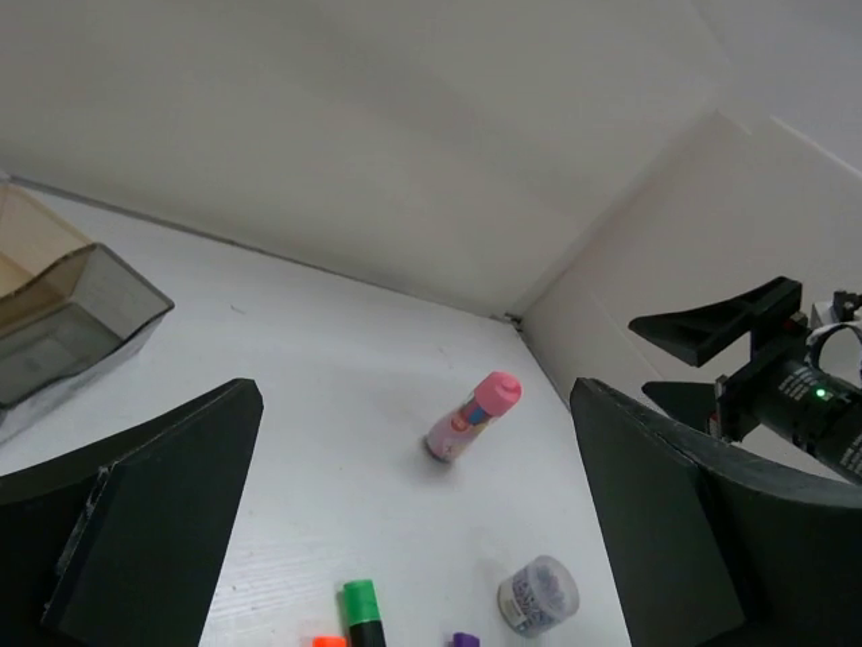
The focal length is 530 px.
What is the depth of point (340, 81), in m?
0.59
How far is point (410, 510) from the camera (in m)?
0.52
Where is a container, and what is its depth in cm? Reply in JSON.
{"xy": [536, 599], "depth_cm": 48.6}
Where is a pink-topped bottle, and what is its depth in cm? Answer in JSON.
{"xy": [494, 396], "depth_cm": 55.3}
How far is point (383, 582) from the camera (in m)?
0.44
